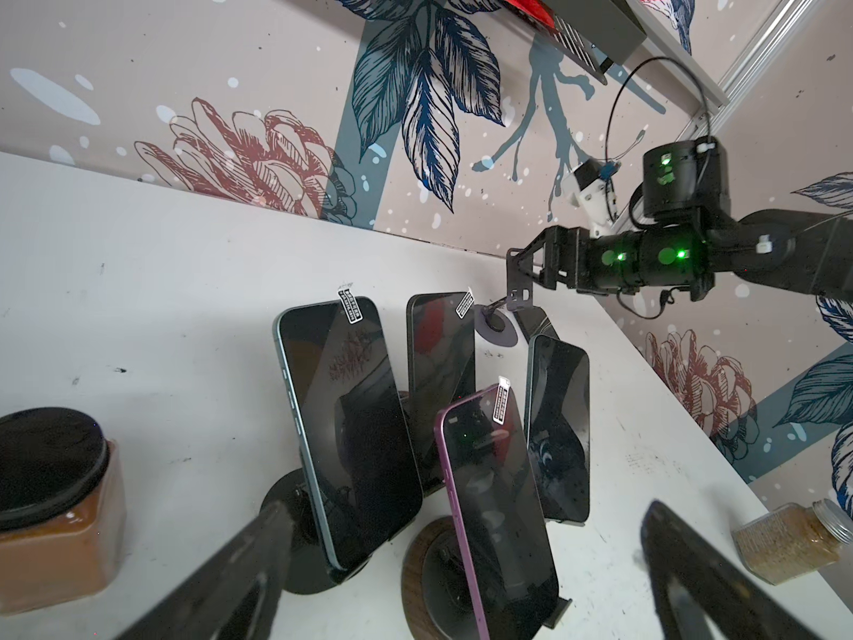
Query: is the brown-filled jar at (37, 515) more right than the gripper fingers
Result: Nope.
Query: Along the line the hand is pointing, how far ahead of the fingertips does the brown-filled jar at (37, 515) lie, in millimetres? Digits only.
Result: 29
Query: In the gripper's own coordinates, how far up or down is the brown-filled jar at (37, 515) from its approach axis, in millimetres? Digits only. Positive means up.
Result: -37
